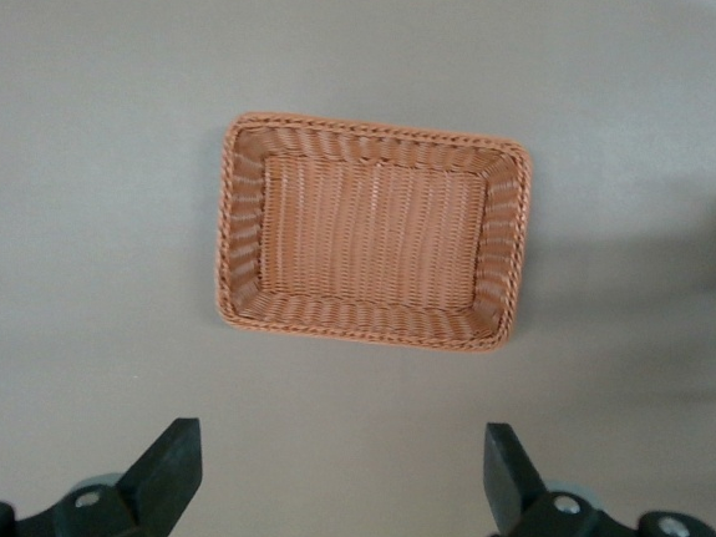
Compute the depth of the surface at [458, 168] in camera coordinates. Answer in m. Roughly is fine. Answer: 0.58 m
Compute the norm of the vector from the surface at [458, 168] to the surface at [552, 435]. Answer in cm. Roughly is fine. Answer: 37 cm
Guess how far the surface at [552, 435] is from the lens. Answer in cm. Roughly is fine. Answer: 62 cm
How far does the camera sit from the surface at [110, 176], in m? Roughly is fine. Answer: 0.60 m
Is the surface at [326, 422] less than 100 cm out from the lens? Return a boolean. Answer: True
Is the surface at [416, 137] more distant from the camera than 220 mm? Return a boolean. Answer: True
